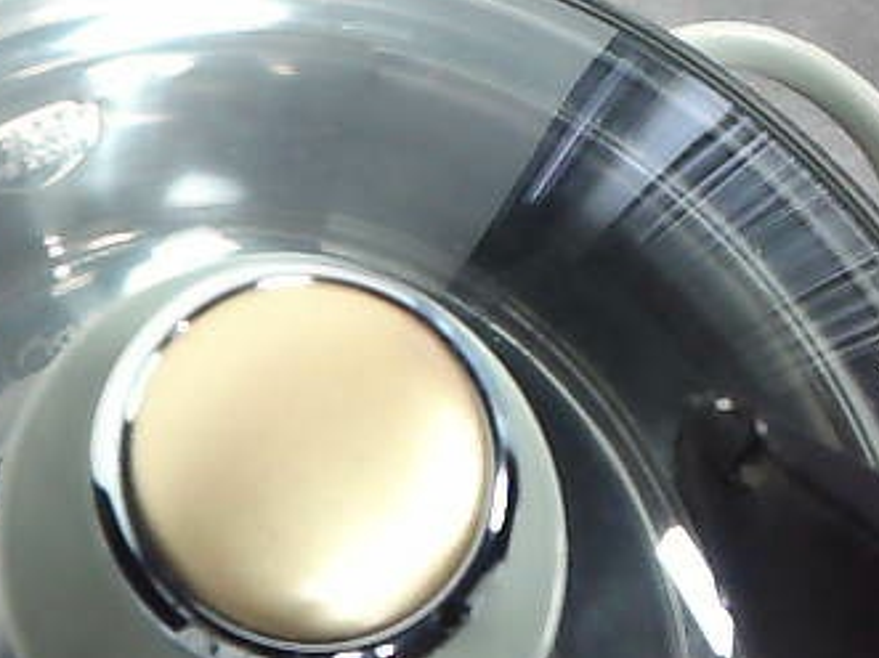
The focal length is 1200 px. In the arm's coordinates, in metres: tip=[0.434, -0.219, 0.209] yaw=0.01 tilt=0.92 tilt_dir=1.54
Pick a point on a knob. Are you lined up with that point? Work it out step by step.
Knob: pixel (309, 542)
Going straight down, the gripper lands at: (275, 433)
Gap right in the image ≈ 0.004 m
Gap up in the image ≈ -0.011 m
Image right, in the arm's axes = (cos(yaw), sin(yaw)) = (cos(0.01), sin(0.01)) = (1.000, 0.010)
Image up, in the arm's axes = (-sin(yaw), cos(yaw)) = (-0.010, 1.000)
Move = gap right · image right + gap up · image up = 0.004 · (1.000, 0.010) + (-0.011) · (-0.010, 1.000) = (0.004, -0.011) m
New position = tip + move = (0.434, -0.219) + (0.004, -0.011) = (0.438, -0.230) m
Length of the move = √(0.004² + (-0.011)²) = 0.012 m
Lined up (within 0.02 m)? 0.012 < 0.02, so yes
